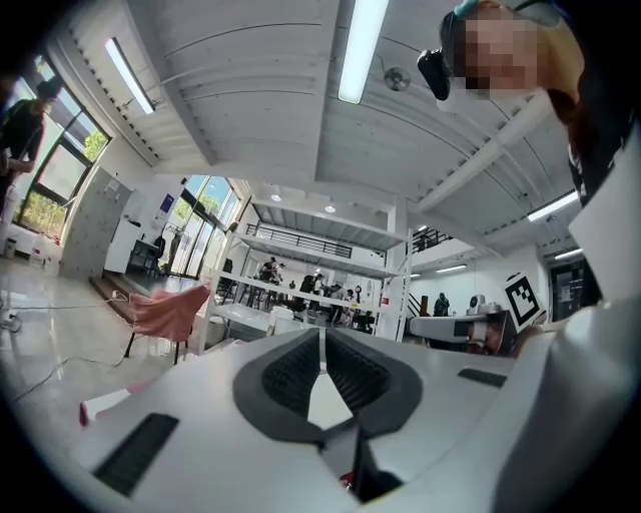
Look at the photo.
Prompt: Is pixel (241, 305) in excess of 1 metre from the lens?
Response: yep

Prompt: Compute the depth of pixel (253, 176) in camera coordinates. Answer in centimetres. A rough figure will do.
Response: Looks like 228 centimetres.

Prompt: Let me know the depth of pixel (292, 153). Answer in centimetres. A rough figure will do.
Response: It's about 204 centimetres away.

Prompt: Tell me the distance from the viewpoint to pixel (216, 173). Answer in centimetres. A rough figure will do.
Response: The depth is 227 centimetres.

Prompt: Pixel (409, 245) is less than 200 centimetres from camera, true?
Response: yep

